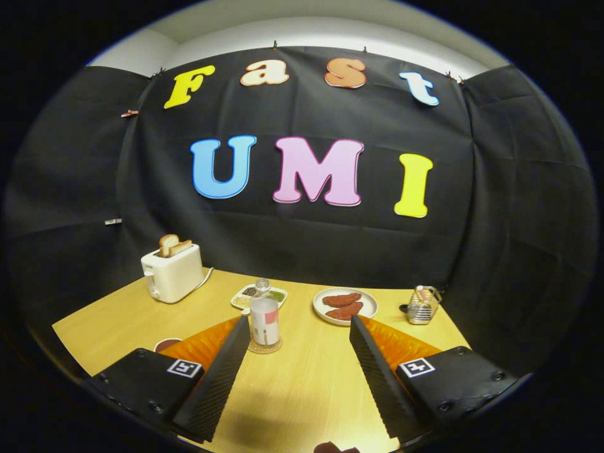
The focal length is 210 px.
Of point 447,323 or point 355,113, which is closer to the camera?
point 447,323

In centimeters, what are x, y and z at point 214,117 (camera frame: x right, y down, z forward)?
(-40.8, -59.3, 78.0)

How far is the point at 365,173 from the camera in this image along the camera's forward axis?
0.775m

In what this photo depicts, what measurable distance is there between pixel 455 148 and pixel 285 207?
88.0cm

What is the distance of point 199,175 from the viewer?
822mm

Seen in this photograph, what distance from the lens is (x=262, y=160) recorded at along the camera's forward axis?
31.32 inches

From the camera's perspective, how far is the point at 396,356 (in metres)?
0.075

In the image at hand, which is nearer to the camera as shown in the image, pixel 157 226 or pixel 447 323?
pixel 447 323

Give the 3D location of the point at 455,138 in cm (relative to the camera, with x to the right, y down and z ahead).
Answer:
(74.9, -50.6, 71.1)

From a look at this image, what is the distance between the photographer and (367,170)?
0.773 metres

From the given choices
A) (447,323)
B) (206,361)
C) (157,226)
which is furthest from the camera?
(157,226)

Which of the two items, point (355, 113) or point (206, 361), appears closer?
point (206, 361)

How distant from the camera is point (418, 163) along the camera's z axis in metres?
0.750

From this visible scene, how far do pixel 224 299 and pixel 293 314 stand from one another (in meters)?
0.242

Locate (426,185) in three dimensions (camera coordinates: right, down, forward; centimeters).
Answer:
(53.2, -20.9, 75.8)

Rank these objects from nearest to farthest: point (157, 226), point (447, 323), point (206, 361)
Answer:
point (206, 361) < point (447, 323) < point (157, 226)

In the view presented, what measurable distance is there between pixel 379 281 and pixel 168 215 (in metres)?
1.050

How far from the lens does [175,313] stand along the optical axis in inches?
18.66

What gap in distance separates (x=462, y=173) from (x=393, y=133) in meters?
0.405

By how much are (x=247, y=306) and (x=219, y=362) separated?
0.524 metres

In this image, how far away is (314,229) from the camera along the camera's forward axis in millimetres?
821

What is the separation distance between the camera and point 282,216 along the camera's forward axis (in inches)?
32.37

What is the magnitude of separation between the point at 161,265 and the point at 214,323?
9.67 inches
